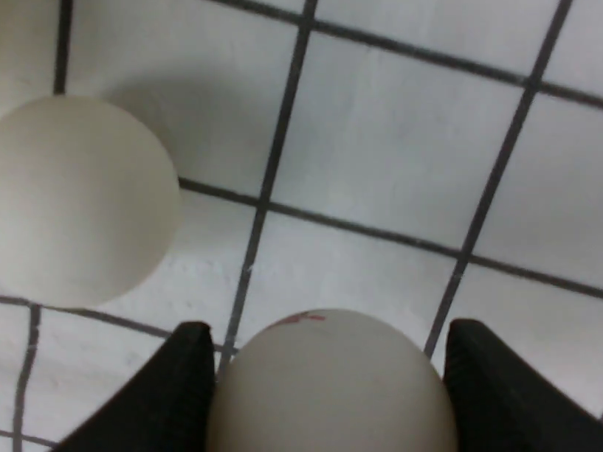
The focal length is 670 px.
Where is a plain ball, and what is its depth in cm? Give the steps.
Position in the image: (69, 183)
Endpoints: (5, 116), (136, 284)
Apparent size = sqrt((136 - 5)**2 + (284 - 116)**2) = 213 px
Actual size ~ 3.7 cm
Depth = focal length * actual size / apparent size = 670 * 3.7 / 213 = 11.6 cm
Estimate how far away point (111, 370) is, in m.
0.163
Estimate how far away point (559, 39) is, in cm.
13.1
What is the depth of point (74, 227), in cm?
11.2
